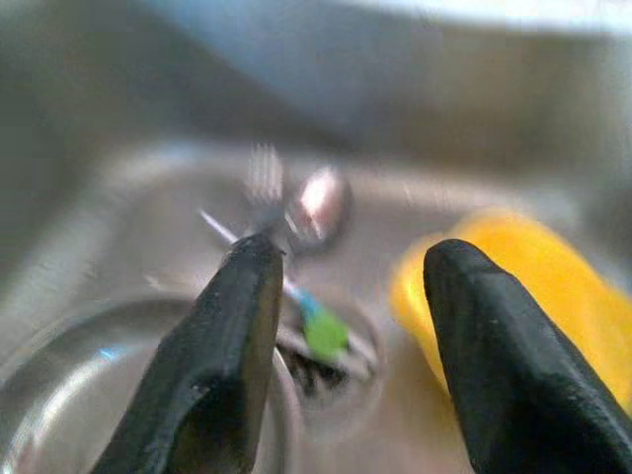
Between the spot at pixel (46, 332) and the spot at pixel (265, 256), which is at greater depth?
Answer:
The spot at pixel (46, 332).
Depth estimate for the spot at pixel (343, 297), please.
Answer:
Roughly 26.1 cm.
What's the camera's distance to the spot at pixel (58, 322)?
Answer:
Roughly 24.8 cm.
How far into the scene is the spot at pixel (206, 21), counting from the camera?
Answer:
Roughly 24.1 cm.
